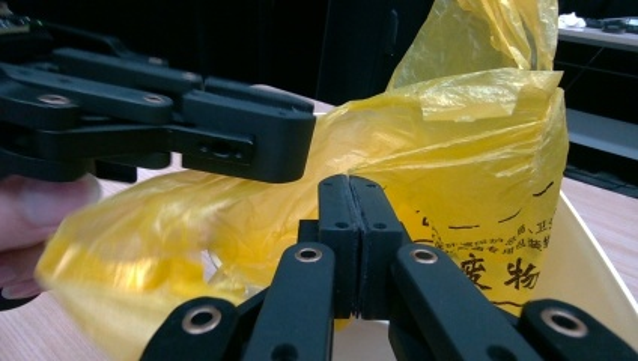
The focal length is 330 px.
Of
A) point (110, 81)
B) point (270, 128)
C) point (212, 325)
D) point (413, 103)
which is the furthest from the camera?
point (413, 103)

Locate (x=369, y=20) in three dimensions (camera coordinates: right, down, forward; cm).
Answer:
(22.2, -69.8, 141.9)

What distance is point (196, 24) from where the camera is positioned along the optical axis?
126.9 centimetres

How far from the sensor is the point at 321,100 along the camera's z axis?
1.584 m

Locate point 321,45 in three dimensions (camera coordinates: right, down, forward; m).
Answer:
(0.013, -0.596, 1.445)

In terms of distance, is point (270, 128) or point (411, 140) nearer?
point (270, 128)

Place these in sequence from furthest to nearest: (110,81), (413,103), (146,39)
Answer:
(146,39) > (413,103) > (110,81)

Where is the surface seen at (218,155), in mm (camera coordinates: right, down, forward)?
(-26, -6, 84)

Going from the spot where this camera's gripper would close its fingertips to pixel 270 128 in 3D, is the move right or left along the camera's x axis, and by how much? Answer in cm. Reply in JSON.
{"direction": "left", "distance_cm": 2.1}

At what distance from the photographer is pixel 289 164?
9.2 centimetres

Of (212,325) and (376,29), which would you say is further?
(376,29)

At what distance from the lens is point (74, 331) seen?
0.777 feet

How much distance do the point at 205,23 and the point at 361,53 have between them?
679 millimetres

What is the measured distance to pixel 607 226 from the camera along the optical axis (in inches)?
15.10

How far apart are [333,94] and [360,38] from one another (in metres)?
0.276

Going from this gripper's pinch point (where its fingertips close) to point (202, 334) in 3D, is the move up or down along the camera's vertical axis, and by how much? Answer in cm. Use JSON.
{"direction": "down", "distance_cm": 1.8}

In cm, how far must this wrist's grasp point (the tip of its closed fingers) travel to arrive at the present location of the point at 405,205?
5.1

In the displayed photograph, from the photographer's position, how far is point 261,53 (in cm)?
150.2

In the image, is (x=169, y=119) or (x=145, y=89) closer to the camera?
(x=169, y=119)

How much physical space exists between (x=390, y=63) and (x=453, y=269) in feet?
5.454

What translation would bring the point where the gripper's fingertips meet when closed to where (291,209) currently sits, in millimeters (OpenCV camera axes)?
(-22, 8, 48)

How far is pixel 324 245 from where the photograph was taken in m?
0.074

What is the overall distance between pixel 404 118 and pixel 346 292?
0.315 feet

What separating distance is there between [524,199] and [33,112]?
0.545 ft

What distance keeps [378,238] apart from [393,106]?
0.092 metres

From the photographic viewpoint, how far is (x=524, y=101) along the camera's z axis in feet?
0.423

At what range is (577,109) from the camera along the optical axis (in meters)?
1.666
